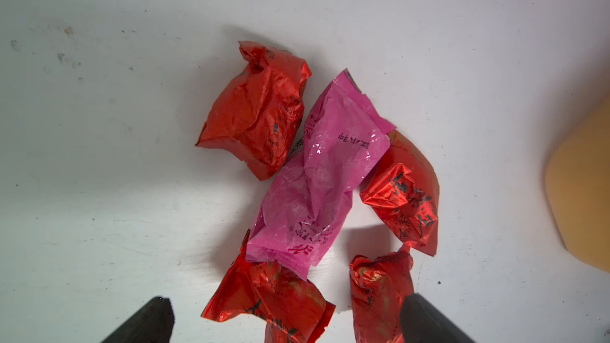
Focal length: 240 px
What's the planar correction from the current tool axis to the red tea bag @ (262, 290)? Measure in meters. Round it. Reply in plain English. The in-plane displacement from the gripper axis to the red tea bag @ (262, 290) amounts to 0.02 m left and 0.04 m down.
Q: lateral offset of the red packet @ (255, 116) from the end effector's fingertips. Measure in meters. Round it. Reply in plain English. Compared with the fingertips, the red packet @ (255, 116) sits off to the side by 0.02 m left.
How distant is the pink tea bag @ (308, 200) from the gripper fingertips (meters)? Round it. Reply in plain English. The distance from the fingertips to the pink tea bag @ (308, 200) is 0.07 m.
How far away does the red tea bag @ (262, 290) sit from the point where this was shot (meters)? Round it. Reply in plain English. The red tea bag @ (262, 290) lies at roughly 0.15 m from the camera.
